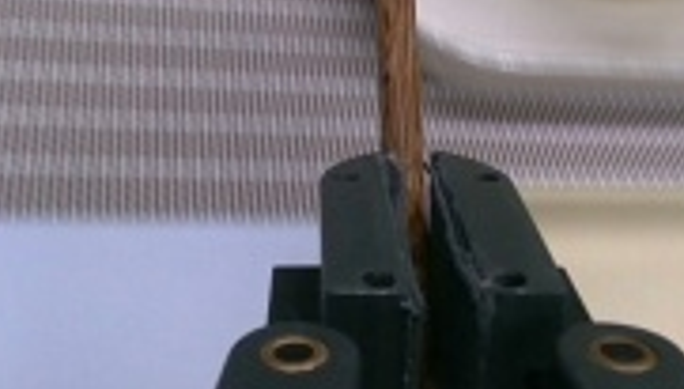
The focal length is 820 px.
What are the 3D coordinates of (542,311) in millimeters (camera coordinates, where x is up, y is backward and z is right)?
(-11, -78, 19)

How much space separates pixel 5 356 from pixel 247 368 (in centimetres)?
9.6

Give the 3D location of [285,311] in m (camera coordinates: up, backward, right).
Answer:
(-0.012, -0.087, -0.006)

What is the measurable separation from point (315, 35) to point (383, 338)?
0.141 metres

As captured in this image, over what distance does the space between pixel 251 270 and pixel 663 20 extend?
150mm

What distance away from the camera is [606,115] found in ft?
0.710

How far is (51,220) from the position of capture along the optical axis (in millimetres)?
164

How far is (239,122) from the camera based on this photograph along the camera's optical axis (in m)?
0.188

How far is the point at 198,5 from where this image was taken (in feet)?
0.672

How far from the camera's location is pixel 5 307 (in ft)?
0.502

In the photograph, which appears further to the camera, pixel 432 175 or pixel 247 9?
pixel 247 9

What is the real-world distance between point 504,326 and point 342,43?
14.2 centimetres

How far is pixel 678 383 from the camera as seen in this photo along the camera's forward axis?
68 mm

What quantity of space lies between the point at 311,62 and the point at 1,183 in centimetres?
7.8

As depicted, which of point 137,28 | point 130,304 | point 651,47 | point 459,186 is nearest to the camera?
point 459,186

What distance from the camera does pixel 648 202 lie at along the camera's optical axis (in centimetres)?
18.6

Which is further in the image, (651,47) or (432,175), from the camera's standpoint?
(651,47)

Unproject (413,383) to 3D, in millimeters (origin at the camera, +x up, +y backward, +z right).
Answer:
(-19, -81, 7)

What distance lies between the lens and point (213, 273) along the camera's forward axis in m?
0.166

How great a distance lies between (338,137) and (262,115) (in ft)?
0.060

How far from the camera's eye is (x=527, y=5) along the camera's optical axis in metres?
0.231

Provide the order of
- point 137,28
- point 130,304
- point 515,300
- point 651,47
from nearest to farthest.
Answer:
point 515,300, point 130,304, point 137,28, point 651,47

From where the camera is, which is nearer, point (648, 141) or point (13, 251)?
point (13, 251)
